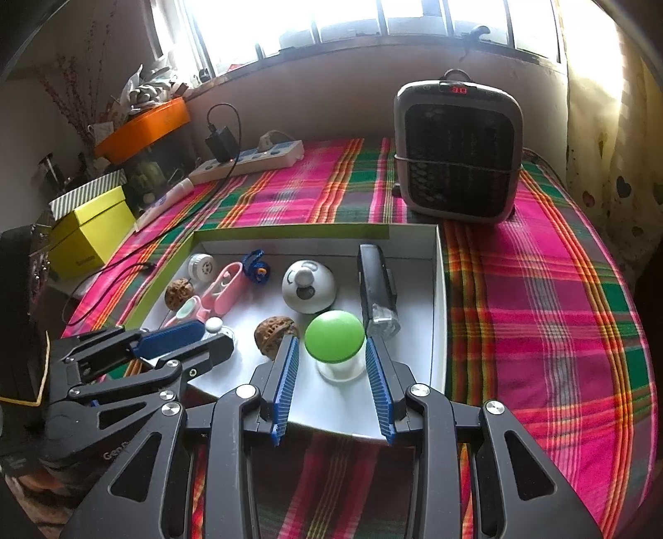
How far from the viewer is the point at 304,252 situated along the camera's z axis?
0.745ft

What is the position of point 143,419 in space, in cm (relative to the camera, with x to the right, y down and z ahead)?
(-7.5, 5.7, 7.1)

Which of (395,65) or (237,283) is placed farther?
(395,65)

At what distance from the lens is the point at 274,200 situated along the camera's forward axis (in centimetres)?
32.3

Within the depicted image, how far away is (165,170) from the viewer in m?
0.491

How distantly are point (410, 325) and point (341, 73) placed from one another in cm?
50.6

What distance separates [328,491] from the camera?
103mm

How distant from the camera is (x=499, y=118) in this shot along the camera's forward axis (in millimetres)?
136

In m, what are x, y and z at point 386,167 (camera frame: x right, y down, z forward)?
(0.082, -0.161, 0.339)

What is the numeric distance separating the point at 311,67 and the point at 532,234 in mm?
506

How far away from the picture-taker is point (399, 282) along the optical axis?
0.190m

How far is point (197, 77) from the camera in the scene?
0.442m

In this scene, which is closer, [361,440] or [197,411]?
[197,411]

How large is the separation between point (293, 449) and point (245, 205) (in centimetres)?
30.6

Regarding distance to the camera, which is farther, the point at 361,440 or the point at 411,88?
the point at 411,88

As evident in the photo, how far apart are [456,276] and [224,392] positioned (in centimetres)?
19.3

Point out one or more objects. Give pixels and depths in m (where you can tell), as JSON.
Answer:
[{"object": "green-capped knob", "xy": [335, 337], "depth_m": 0.132}, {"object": "power strip", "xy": [249, 160], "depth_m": 0.414}, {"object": "yellow box", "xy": [91, 236]}, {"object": "orange bin", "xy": [143, 129], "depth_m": 0.371}, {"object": "grey heater", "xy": [458, 154], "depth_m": 0.173}]

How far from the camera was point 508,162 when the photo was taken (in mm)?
155
